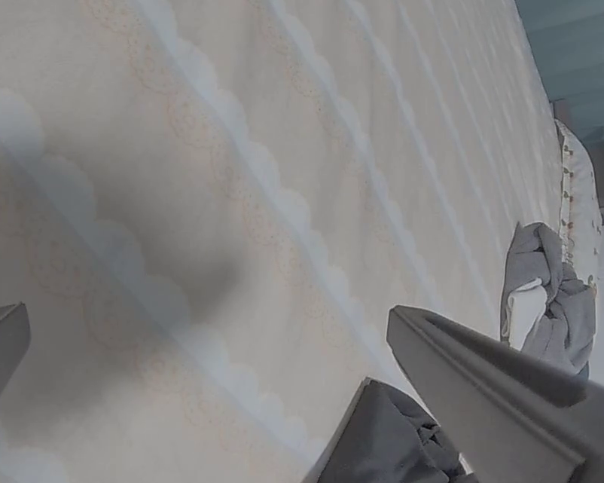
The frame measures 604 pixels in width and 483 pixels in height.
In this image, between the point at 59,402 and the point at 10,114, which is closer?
the point at 10,114

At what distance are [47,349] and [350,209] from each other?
17.5 cm

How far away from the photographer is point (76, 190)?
115 mm

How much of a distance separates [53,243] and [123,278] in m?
0.029

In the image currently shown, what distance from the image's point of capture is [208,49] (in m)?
0.153

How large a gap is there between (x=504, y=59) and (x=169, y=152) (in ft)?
2.380

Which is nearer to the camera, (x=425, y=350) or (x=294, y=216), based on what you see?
(x=425, y=350)

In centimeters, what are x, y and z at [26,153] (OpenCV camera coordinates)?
(-8.5, -2.4, 10.1)

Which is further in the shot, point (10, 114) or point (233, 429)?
point (233, 429)

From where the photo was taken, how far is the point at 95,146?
119 mm

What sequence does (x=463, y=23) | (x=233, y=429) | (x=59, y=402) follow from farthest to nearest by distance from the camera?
(x=463, y=23) > (x=233, y=429) > (x=59, y=402)

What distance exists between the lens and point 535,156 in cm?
79.4

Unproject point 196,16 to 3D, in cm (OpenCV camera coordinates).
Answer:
(-4.3, -9.6, 14.6)

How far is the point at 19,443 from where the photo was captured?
106 millimetres

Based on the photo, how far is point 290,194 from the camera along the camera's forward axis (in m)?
0.196

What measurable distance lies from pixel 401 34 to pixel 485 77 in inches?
11.05

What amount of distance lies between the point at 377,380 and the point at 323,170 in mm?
141

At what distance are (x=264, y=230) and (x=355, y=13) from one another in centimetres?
17.2

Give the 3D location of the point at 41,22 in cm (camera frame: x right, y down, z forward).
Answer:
(-8.6, -7.0, 9.7)

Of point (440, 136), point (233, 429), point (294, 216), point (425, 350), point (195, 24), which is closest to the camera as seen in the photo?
point (425, 350)

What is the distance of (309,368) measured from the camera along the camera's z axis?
8.45 inches

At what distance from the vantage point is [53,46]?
10.1 centimetres

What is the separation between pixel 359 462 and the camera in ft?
0.791
